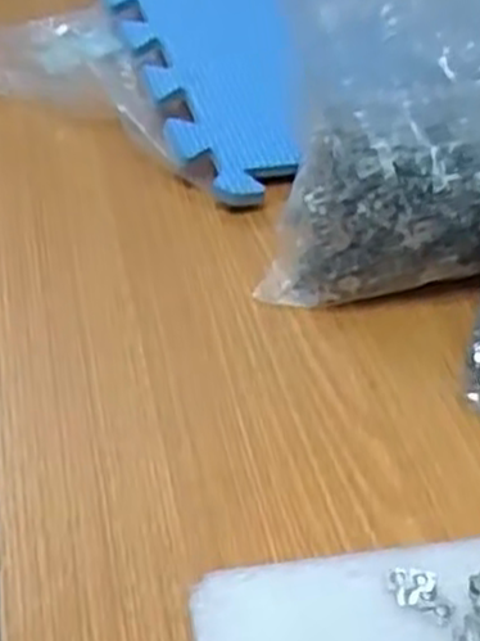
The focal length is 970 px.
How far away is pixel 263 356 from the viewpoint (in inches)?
17.11

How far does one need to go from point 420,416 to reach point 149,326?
0.442ft

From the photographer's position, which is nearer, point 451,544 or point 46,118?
point 451,544

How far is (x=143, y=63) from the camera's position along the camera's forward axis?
0.63 m

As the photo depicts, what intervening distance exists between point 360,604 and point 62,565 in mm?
107

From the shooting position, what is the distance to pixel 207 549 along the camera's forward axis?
36.2cm

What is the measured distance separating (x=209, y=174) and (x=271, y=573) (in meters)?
0.27

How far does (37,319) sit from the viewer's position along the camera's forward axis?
0.47 m

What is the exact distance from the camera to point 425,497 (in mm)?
372

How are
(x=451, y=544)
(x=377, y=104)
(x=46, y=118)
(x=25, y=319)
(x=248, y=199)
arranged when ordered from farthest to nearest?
(x=46, y=118)
(x=248, y=199)
(x=25, y=319)
(x=377, y=104)
(x=451, y=544)

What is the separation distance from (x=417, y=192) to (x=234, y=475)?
0.15 meters

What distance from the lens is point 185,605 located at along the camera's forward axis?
0.34 meters

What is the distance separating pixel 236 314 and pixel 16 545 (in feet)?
0.50

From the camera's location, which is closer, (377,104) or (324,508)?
(324,508)

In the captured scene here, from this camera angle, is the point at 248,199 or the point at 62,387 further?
the point at 248,199

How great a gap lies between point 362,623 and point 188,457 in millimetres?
107

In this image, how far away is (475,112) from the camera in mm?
421

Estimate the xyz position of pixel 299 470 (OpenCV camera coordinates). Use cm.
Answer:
(2.4, 6.0, 38.7)

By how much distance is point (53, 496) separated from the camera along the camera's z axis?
379 mm

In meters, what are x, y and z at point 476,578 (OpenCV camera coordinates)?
(0.083, 0.090, 0.332)

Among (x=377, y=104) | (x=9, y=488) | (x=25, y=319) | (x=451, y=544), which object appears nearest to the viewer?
(x=451, y=544)

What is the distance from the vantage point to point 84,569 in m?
0.35

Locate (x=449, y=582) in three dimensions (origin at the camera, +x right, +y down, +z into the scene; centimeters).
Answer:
(7.3, 9.2, 33.3)
